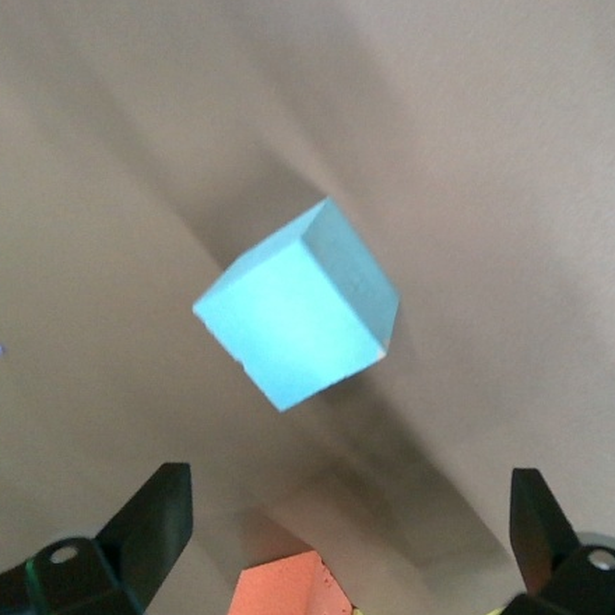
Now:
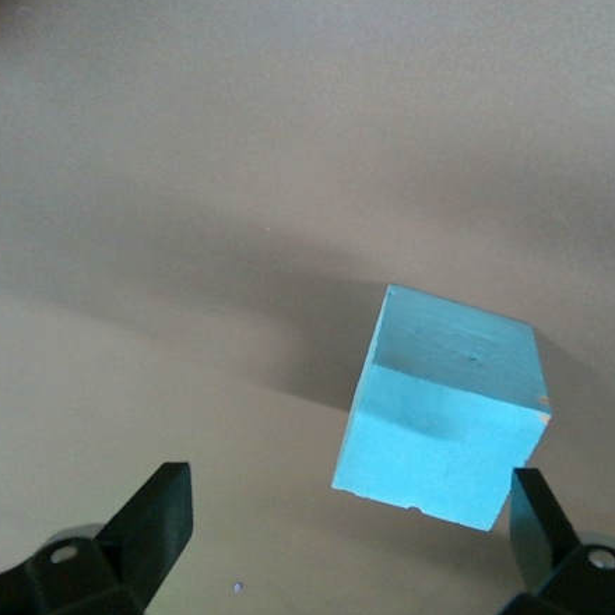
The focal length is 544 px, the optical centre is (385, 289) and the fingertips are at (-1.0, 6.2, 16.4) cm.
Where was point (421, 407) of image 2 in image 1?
[309, 292]
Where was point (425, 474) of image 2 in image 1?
[271, 342]
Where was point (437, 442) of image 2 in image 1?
[301, 324]
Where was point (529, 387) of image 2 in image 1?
[381, 330]
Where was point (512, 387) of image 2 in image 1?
[372, 322]
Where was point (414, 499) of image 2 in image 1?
[247, 356]
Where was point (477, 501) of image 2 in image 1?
[291, 385]
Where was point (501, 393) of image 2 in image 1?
[364, 320]
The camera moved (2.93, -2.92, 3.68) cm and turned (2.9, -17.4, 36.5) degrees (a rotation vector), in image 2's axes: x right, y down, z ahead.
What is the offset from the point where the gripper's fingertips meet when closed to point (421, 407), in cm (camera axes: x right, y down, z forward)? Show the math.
Same point in image 1: (309, 292)
Lens distortion: small
Without the rotation = (309, 292) rotated by (-2.9, 17.4, -36.5) degrees = (490, 311)
Disparity in y = 311 - 407 = -96 px
Pixels from centre = 311 - 289 = 22 px
Depth = (focal length * move down - pixels from centre * move ahead) / disparity = (544 * (-2.92) - 22 * 3.68) / (-96) = (-1588.48 - 80.96) / (-96) = -1669.44 / (-96) = 17.4 cm
Right of the camera = (x - centre x) * depth / focal length = (421 - 385) * 17.4 / 544 = 1.2 cm
Down from the camera = (y - centre y) * depth / focal length = (407 - 289) * 17.4 / 544 = 3.8 cm
From the fingertips = (right, down, depth) - fingertips = (1.2, 3.8, 17.4) - (-1.0, 6.2, 16.4) = (2.2, -2.4, 1.0) cm
Between the fingers? no
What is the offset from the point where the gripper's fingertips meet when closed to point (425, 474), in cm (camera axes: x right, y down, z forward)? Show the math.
Same point in image 1: (271, 342)
Lens distortion: small
Without the rotation = (271, 342) rotated by (-2.9, 17.4, -36.5) degrees = (489, 374)
Disparity in y = 374 - 474 = -100 px
Pixels from centre = 374 - 289 = 85 px
Depth = (focal length * move down - pixels from centre * move ahead) / disparity = (544 * (-2.92) - 85 * 3.68) / (-100) = (-1588.48 - 312.8) / (-100) = -1901.28 / (-100) = 19.0 cm
Right of the camera = (x - centre x) * depth / focal length = (425 - 385) * 19.0 / 544 = 1.4 cm
Down from the camera = (y - centre y) * depth / focal length = (474 - 289) * 19.0 / 544 = 6.5 cm
From the fingertips = (right, down, depth) - fingertips = (1.4, 6.5, 19.0) - (-1.0, 6.2, 16.4) = (2.4, 0.3, 2.6) cm
Between the fingers? no
